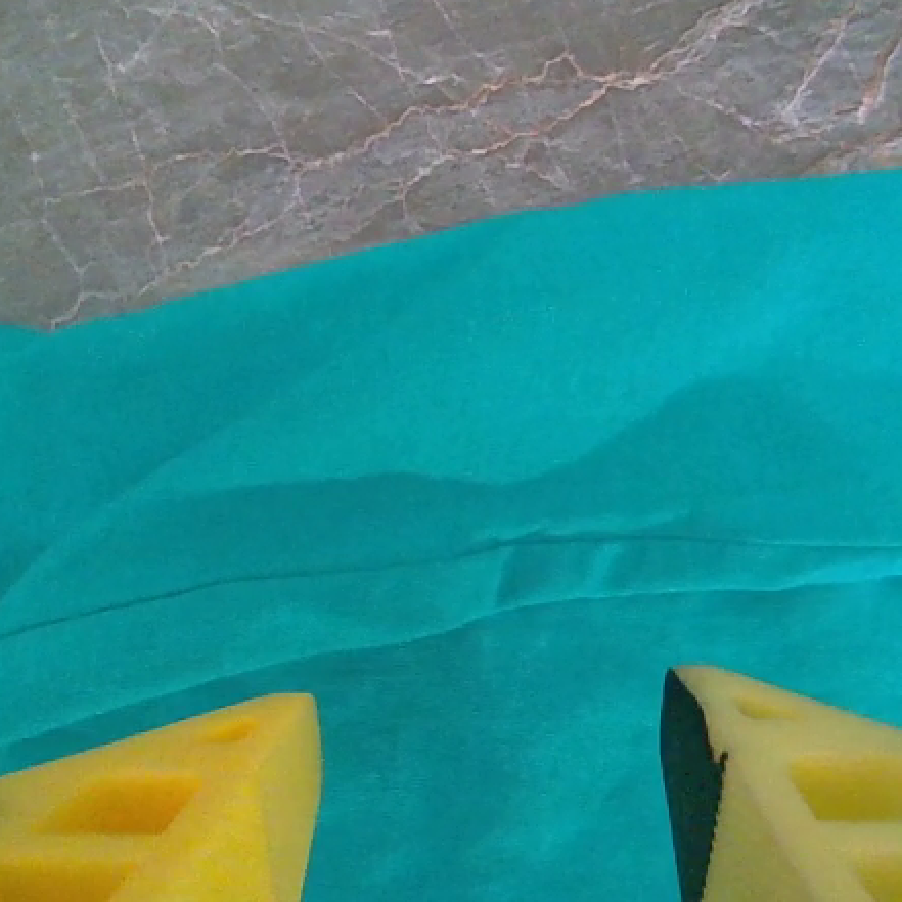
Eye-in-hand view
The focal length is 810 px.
to reach the teal cloth at pixel x=804, y=436 do the jaws go right?
yes
Along the gripper's forward direction, how far do the fingertips have left to the teal cloth at pixel x=804, y=436? Tell me briefly.
5.7 centimetres in the pointing direction.
